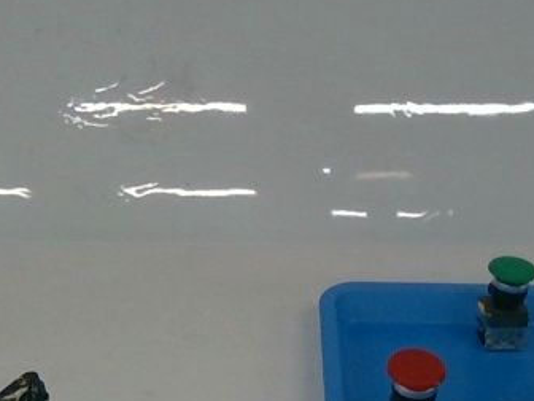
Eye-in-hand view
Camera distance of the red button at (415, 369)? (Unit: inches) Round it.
Around 16 in.
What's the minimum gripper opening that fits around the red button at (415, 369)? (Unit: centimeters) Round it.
Around 4 cm.
